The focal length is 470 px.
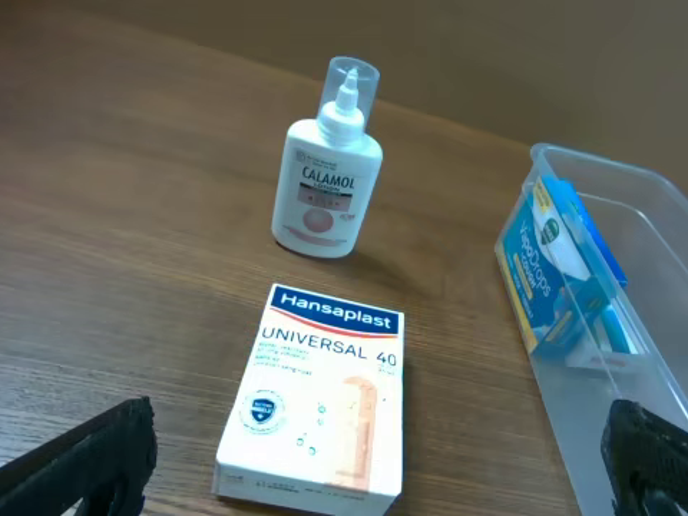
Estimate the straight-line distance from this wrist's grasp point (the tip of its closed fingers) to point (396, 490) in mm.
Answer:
127

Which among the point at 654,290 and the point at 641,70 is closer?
the point at 654,290

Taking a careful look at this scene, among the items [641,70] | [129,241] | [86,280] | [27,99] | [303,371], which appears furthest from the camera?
[641,70]

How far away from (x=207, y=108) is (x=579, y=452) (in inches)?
17.30

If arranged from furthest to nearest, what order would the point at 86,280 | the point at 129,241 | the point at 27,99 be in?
the point at 27,99 → the point at 129,241 → the point at 86,280

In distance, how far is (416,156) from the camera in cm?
50.4

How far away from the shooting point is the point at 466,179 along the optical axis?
0.492 metres

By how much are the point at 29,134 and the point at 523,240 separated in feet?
1.300

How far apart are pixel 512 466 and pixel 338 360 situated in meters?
0.122

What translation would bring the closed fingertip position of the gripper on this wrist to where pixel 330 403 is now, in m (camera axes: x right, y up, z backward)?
(-0.013, -0.036, -0.129)

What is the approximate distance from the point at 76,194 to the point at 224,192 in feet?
0.334

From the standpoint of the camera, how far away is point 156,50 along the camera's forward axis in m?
0.543

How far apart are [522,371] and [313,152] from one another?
20.5 centimetres

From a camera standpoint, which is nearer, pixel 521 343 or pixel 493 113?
pixel 521 343

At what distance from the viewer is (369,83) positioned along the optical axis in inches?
10.75

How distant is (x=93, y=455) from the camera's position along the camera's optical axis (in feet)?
0.260

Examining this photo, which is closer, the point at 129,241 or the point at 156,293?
the point at 156,293

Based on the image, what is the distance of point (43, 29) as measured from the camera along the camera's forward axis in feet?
1.701

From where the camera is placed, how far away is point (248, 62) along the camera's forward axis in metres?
0.581

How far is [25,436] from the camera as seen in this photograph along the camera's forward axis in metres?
0.224

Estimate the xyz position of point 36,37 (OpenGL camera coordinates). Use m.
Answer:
(-0.312, 0.225, -0.498)

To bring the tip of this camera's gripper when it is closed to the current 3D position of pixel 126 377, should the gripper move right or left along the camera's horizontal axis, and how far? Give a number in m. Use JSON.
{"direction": "left", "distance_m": 0.121}

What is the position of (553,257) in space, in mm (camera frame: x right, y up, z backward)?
(147, 1, -314)

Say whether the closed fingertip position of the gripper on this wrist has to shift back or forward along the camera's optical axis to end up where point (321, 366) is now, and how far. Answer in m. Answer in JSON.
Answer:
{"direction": "forward", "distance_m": 0.142}

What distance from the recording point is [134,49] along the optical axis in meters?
0.533

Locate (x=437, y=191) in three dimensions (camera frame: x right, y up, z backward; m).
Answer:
(0.095, 0.067, -0.462)

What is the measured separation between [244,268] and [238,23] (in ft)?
1.238
